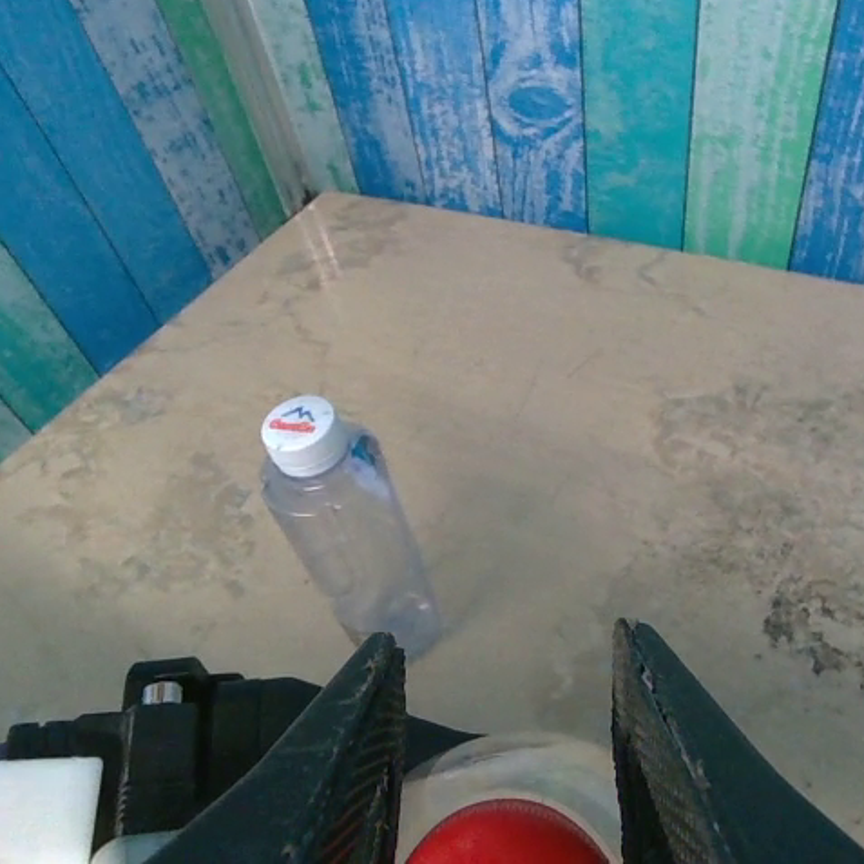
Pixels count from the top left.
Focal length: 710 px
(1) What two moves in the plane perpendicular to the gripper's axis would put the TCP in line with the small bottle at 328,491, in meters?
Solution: 0.076 meters to the left, 0.090 meters down
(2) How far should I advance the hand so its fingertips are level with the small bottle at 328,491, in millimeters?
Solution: 181 millimeters
